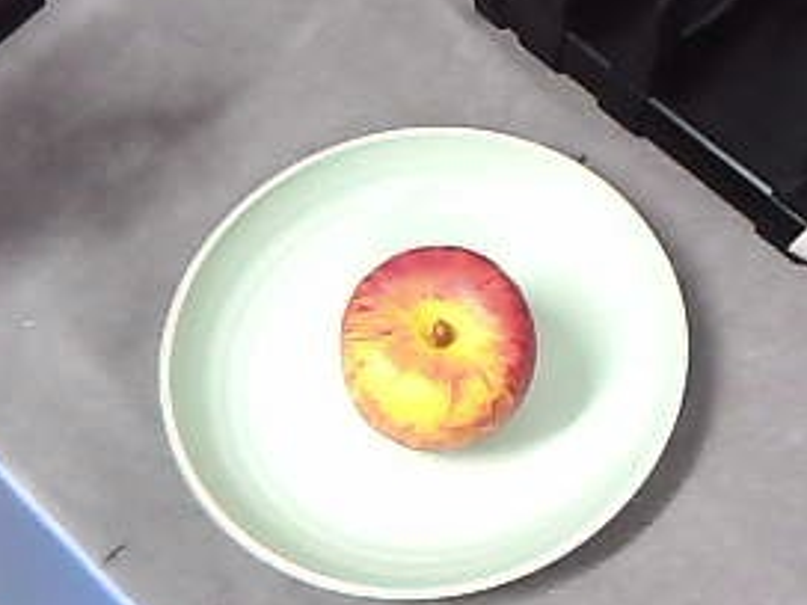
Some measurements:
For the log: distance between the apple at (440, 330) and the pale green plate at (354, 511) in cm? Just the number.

8.2

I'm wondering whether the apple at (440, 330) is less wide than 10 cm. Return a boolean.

True

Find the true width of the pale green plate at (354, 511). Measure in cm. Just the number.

19.8

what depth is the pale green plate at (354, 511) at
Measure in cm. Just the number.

50.0

